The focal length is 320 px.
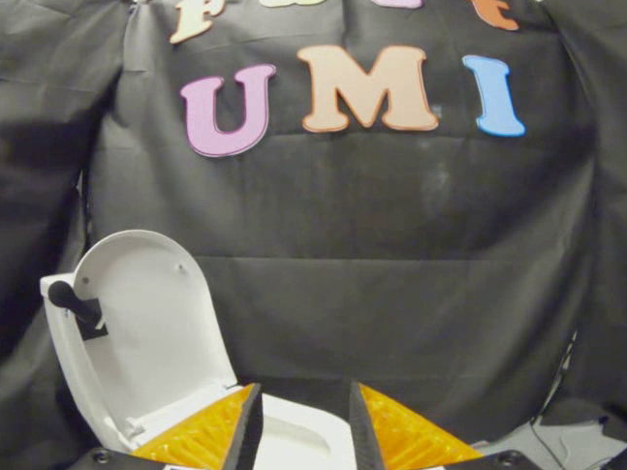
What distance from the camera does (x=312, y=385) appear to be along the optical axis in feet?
2.508

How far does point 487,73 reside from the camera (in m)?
0.650

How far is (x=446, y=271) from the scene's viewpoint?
0.723 metres

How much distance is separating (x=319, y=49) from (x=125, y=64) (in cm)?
71.0

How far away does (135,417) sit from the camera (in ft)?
1.380

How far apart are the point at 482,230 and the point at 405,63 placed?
524 millimetres

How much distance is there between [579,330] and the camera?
0.647 m

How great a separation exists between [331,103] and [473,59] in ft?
1.399

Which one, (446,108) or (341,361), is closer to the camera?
(446,108)

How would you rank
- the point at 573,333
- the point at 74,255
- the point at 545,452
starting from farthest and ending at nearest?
the point at 74,255 → the point at 573,333 → the point at 545,452

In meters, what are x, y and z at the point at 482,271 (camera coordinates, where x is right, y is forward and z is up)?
(0.421, 0.709, -0.096)

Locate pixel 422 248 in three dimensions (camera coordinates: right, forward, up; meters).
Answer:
(0.260, 0.730, -0.034)

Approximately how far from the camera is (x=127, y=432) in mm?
383

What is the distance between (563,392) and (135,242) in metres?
1.206

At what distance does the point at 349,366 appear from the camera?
0.754m

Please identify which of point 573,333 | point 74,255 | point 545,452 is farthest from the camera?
point 74,255

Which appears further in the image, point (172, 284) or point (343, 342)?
point (343, 342)

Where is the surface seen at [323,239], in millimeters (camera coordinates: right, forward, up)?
(23, 769, -13)

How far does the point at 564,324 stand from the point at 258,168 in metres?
0.989

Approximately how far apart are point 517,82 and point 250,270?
3.096 ft

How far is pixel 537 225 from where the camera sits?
0.680 metres

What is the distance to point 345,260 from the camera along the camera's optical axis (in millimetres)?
757

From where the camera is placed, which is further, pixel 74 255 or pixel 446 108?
pixel 74 255
